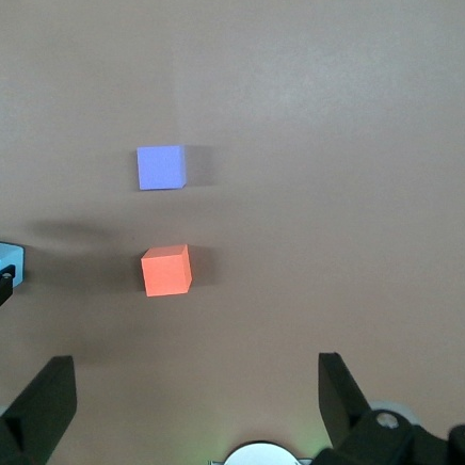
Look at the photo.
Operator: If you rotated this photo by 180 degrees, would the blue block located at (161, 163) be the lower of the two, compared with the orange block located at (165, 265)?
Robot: yes
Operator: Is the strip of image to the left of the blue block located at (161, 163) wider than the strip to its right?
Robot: no
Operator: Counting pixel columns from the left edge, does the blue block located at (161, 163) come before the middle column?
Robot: yes
